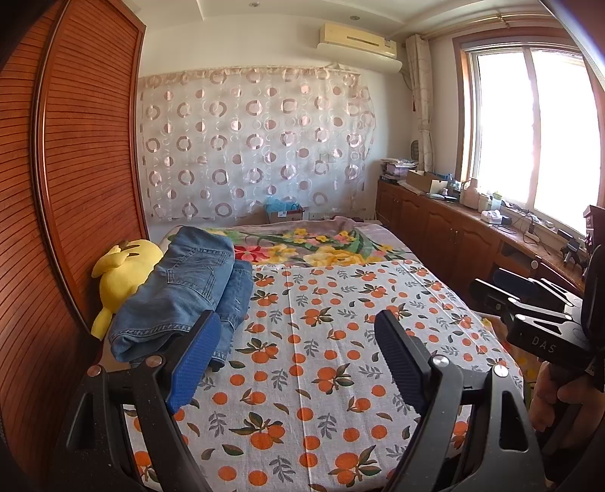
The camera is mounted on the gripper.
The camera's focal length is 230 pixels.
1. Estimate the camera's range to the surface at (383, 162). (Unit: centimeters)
209.2 cm
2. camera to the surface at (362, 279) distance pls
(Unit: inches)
20.5 in
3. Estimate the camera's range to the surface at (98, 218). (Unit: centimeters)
65.8 cm
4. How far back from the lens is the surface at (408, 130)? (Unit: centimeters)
202.5 cm
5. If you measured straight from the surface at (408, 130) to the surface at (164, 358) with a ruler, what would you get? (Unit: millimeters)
2680 mm
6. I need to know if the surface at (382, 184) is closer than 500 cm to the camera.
yes
